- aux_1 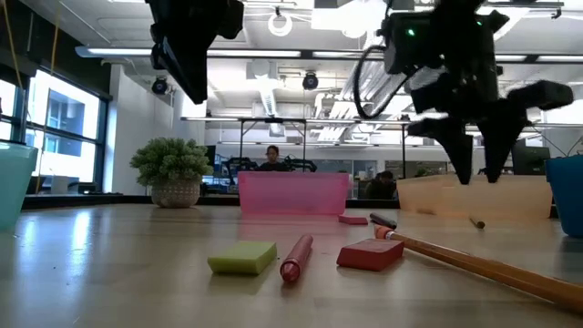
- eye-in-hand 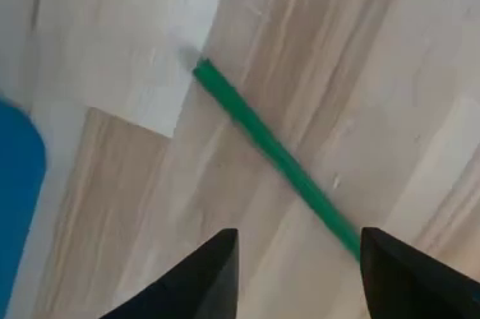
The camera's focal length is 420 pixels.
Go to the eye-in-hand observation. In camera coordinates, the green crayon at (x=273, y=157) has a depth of 15.5 cm.
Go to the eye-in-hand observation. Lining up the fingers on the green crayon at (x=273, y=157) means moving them 0.7 cm left and 0.7 cm up.
